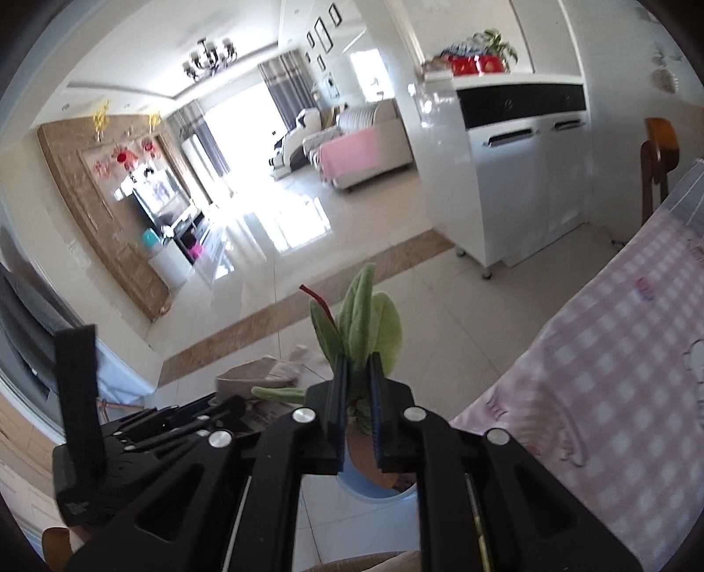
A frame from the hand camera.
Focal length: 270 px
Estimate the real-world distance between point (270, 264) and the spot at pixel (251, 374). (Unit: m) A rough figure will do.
1.9
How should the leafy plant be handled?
Grip it very lightly and move slowly so the soft leaves don't get crushed or torn.
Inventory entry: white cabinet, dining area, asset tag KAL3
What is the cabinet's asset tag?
KAL3
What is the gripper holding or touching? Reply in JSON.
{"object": "green leafy plant", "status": "appears to be between the jaw tips, contact unclear"}
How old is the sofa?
I can't tell the sofa's age from a photo.
